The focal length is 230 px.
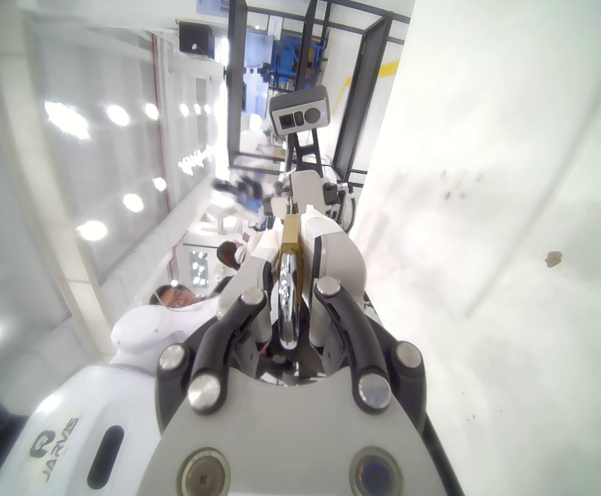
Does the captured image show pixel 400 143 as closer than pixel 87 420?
No

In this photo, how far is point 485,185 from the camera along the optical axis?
0.235 metres

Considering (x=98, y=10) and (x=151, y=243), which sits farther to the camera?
(x=151, y=243)

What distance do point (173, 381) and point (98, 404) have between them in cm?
36.4

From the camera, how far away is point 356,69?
1.209m

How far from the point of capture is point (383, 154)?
467mm

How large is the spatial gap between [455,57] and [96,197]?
437.7cm

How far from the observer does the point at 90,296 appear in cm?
306.0

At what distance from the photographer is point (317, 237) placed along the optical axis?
0.100m

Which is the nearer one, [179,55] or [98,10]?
[98,10]

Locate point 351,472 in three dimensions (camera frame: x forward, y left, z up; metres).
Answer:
(0.045, -0.011, -0.050)

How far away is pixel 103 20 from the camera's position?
2.421m

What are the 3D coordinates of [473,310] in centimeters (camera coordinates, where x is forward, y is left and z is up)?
(23.9, -19.1, -7.9)

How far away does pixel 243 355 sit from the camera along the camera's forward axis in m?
0.077

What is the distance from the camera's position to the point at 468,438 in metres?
0.219

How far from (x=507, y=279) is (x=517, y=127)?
0.148m

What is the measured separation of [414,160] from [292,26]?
441.9 centimetres

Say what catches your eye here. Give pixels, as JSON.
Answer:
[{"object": "chrome shackle", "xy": [286, 300]}, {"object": "crumb", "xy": [553, 258]}]
